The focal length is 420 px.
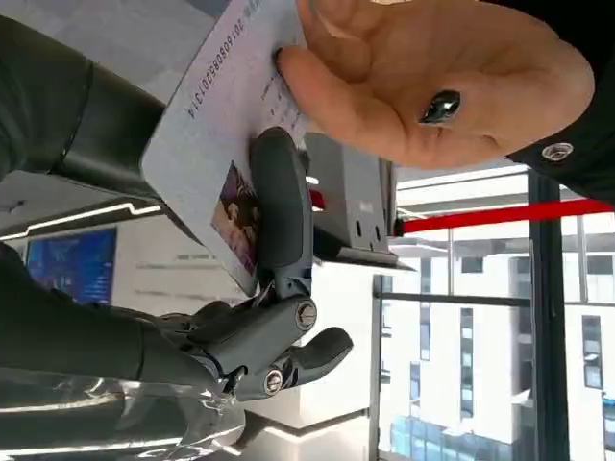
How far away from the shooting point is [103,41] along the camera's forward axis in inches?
76.94

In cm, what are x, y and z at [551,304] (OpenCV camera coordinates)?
(172.1, 53.1, 306.8)

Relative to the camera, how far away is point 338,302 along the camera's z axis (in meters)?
3.661

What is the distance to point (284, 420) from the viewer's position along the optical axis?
3.299m

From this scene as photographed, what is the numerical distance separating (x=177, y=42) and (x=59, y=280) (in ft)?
19.893

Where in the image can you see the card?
[229,154]

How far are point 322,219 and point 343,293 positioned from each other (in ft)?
8.308

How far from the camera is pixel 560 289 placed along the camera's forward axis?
3097 mm

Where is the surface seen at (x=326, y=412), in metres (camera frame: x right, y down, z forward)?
(0.148, 1.496, 3.411)

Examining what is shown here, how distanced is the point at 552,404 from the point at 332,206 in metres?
2.635

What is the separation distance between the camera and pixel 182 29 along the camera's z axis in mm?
1841

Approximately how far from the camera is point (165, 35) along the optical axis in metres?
1.888

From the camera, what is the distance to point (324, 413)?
3397mm

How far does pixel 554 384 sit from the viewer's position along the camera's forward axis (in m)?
2.959
